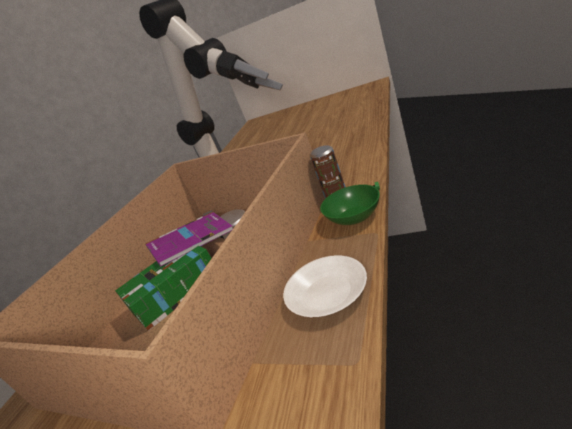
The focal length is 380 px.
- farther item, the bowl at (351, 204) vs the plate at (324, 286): The bowl
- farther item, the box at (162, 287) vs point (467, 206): Point (467, 206)
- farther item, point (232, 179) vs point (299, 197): Point (232, 179)
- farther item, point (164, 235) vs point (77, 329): Point (164, 235)
